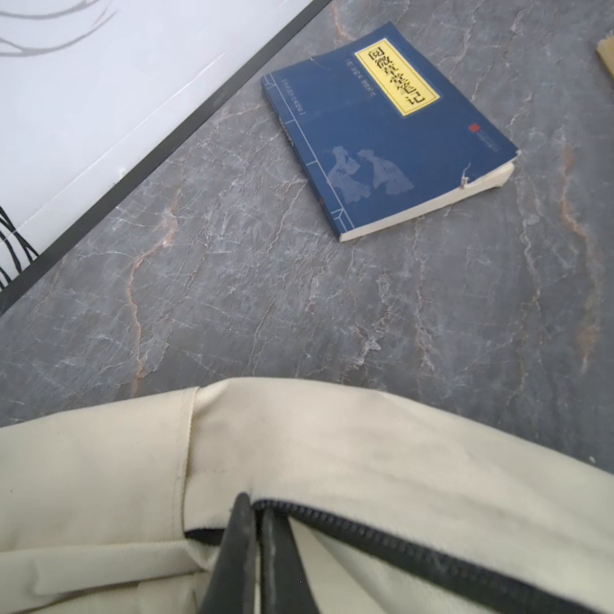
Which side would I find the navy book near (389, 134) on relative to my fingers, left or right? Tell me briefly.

Horizontally, the navy book near (389, 134) is offset from the gripper to the right.

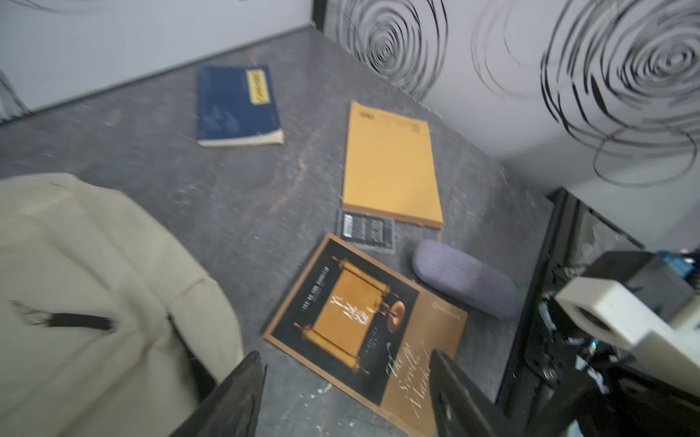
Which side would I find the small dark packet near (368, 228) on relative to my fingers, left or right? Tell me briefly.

Horizontally, the small dark packet near (368, 228) is offset from the gripper to the right.

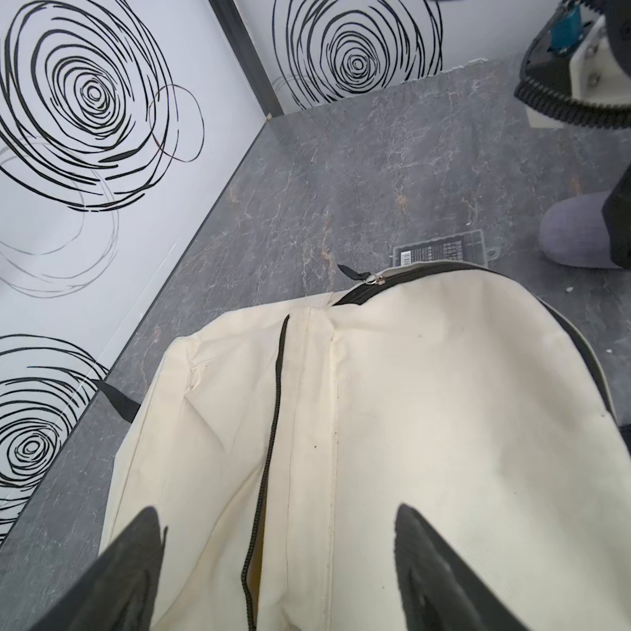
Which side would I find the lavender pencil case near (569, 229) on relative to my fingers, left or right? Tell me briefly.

Horizontally, the lavender pencil case near (569, 229) is offset from the gripper to the right.

